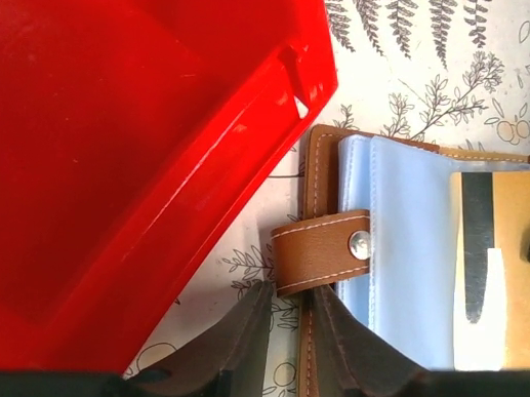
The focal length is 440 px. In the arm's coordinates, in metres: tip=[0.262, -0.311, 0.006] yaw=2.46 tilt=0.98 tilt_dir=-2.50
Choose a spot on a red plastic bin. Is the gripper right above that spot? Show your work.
Red plastic bin: pixel (83, 123)
Going straight down, the gripper lands at: (292, 291)
Gap right in the picture ~ -0.066 m
Gap up in the picture ~ 0.052 m
Picture right, in the arm's axes = (cos(yaw), sin(yaw)) = (cos(2.46), sin(2.46)) = (-0.777, 0.630)
Picture up, in the arm's axes = (-sin(yaw), cos(yaw)) = (-0.630, -0.777)
Move = gap right * picture right + gap up * picture up = -0.066 * (-0.777, 0.630) + 0.052 * (-0.630, -0.777) = (0.019, -0.082) m
Goal = tip + move = (0.262, -0.311) + (0.019, -0.082) = (0.281, -0.393) m
Distance to move = sqrt(0.019**2 + (-0.082)**2) = 0.084 m
Lined up (within 0.02 m)? 0.084 >= 0.02, so no
